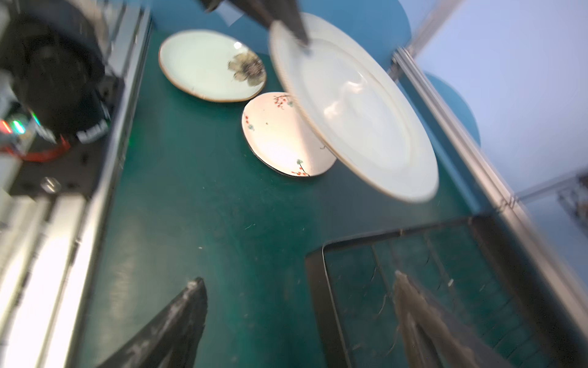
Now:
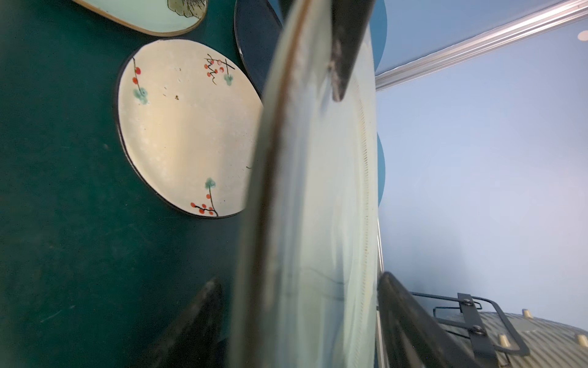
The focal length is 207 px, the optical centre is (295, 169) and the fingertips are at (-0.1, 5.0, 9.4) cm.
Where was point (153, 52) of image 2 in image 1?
[250, 107]
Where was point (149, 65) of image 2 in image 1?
[250, 113]
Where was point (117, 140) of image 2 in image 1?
[249, 151]
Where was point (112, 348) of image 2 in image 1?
[276, 245]
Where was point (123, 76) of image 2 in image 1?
[242, 121]
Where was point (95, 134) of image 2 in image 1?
[239, 151]
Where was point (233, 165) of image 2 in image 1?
[310, 149]
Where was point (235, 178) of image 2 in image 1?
[315, 156]
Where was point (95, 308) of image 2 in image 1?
[263, 225]
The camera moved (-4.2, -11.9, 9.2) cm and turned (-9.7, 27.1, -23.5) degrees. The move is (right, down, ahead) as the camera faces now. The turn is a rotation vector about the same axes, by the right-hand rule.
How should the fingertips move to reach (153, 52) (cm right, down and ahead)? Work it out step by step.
In image 1: (250, 107)
Lens distortion: small
Corrected for the turn = (250, 107) rotated by (9.7, -27.1, 23.5) degrees = (170, 6)
Parallax in y = 6 - 52 = -46 px
Pixels from centre = 6 - 169 = -163 px
Depth = (focal length · move down - pixels from centre · move ahead) / parallax = (207 · (-11.9) - (-163) · 9.2) / (-46) = (-2463.3 - (-1499.6)) / (-46) = -963.7 / (-46) = 20.9 cm
Right of the camera ≈ -14.4 cm
Down from the camera ≈ -11.0 cm
Offset = (right, down, depth) - fingertips = (-14.4, -11.0, 20.9) - (-0.1, 5.0, 9.4) = (-14.3, -16.0, 11.5) cm
Between the fingers? no
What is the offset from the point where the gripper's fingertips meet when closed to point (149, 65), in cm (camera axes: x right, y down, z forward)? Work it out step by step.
In image 1: (250, 113)
Lens distortion: small
Corrected for the turn = (250, 113) rotated by (9.7, -27.1, 23.5) degrees = (167, 13)
Parallax in y = 13 - 65 = -52 px
Pixels from centre = 13 - 169 = -156 px
Depth = (focal length · move down - pixels from centre · move ahead) / parallax = (207 · (-11.9) - (-156) · 9.2) / (-52) = (-2463.3 - (-1435.2)) / (-52) = -1028.1 / (-52) = 19.8 cm
Right of the camera ≈ -14.0 cm
Down from the camera ≈ -9.2 cm
Offset = (right, down, depth) - fingertips = (-14.0, -9.2, 19.8) - (-0.1, 5.0, 9.4) = (-13.9, -14.2, 10.4) cm
Between the fingers? no
